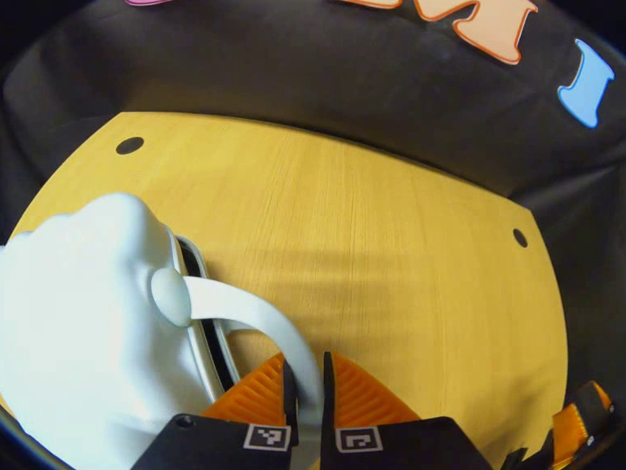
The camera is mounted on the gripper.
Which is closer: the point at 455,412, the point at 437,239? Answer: the point at 455,412
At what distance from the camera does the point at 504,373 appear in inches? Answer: roughly 11.2 in
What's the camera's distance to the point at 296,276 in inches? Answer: roughly 12.4 in
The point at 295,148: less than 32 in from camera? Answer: yes
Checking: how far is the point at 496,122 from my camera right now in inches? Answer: roughly 14.4 in
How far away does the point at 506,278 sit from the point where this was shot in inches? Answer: roughly 15.8 in
